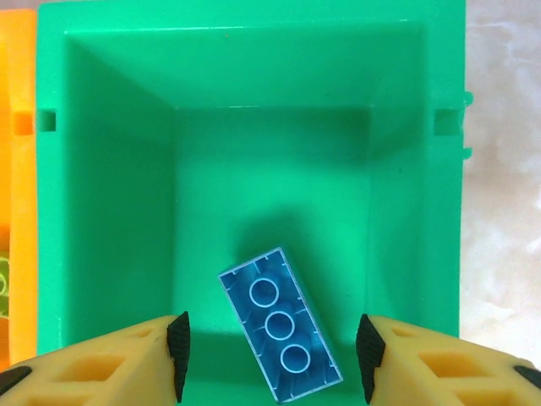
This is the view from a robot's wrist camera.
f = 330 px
* **the spot at (495, 17) or the green bin located at (102, 212) in front:** the green bin located at (102, 212)
* **the light blue lego located at (281, 334) or the spot at (245, 359) in front:** the light blue lego located at (281, 334)
* **the spot at (318, 100) or the spot at (428, 359) in front:** the spot at (428, 359)
* **the spot at (214, 317) or the spot at (19, 238) in front:** the spot at (19, 238)
* **the spot at (269, 165) distance to camera:** 16.6 centimeters
* **spatial distance the light blue lego located at (281, 334) to the spot at (269, 165):** 7.9 centimeters
